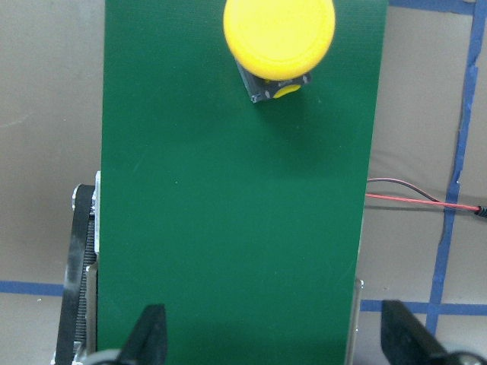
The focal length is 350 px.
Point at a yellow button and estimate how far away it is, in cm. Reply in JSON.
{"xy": [279, 30], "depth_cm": 13.0}
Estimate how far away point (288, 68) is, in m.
0.133
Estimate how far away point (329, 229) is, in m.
0.202
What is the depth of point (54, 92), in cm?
25.7
